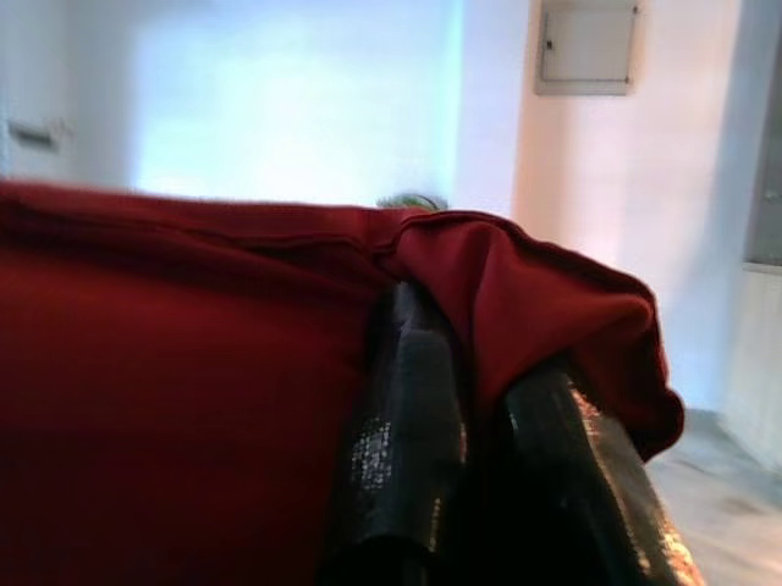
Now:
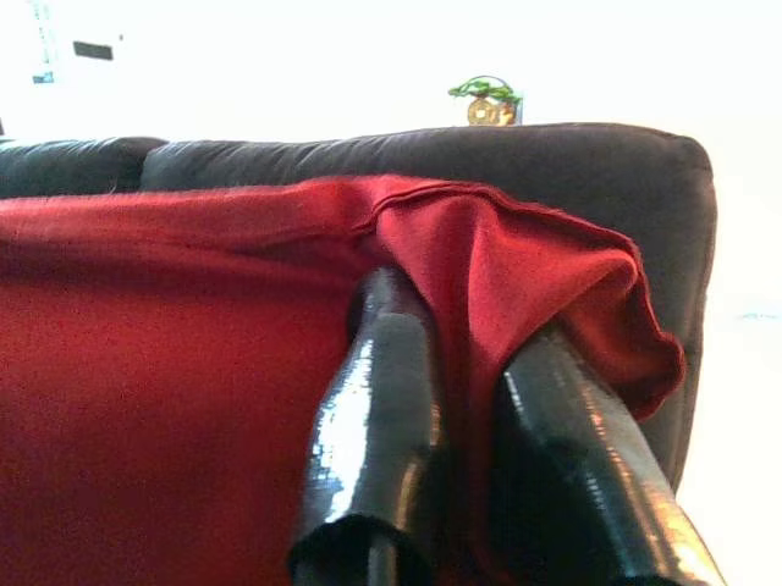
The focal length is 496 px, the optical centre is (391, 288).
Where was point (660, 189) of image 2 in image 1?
hidden
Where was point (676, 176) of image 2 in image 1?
hidden
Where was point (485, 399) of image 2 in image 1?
on the gripper
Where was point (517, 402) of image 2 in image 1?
on the gripper
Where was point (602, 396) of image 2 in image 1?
on the gripper
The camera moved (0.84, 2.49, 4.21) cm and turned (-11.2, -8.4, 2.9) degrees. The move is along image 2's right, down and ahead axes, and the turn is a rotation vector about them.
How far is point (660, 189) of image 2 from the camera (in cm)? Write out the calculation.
In image 1: hidden, so can't triangulate
Estimated depth ≈ 44.6 cm
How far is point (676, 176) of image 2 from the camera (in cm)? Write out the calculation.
In image 1: hidden, so can't triangulate
Estimated depth ≈ 44.7 cm
